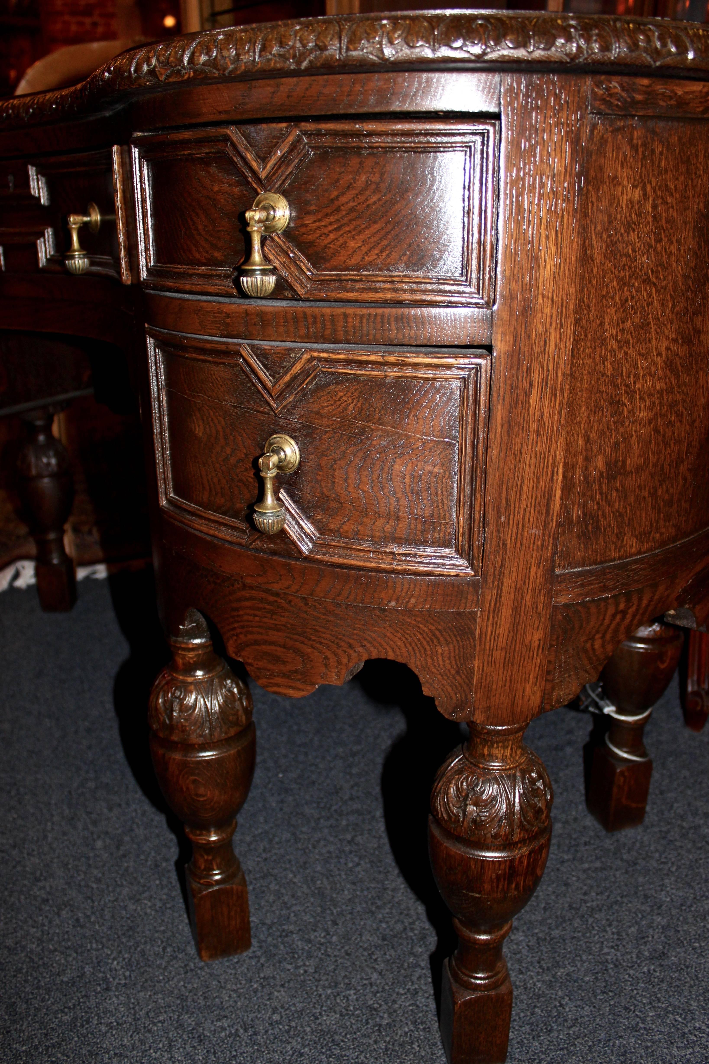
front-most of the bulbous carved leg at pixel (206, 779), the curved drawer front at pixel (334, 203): The curved drawer front.
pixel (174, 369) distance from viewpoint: 108.5 centimeters.
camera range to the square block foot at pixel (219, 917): 129.7 centimeters.
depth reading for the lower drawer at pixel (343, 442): 99.8 centimeters.
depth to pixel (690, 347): 101.7 centimeters.
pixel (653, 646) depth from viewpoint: 140.1 centimeters.
